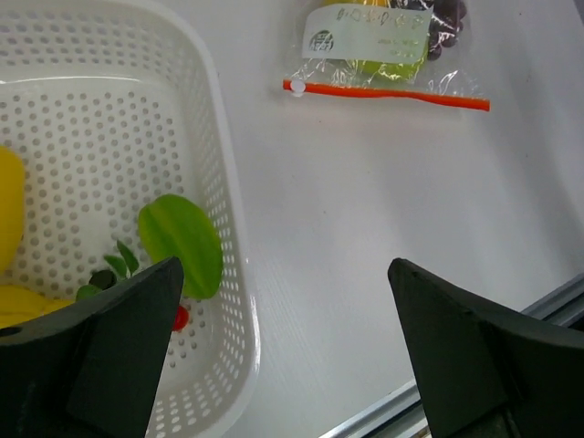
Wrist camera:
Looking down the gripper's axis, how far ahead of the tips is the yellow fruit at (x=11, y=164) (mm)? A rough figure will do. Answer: 133
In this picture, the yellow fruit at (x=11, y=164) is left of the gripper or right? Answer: left
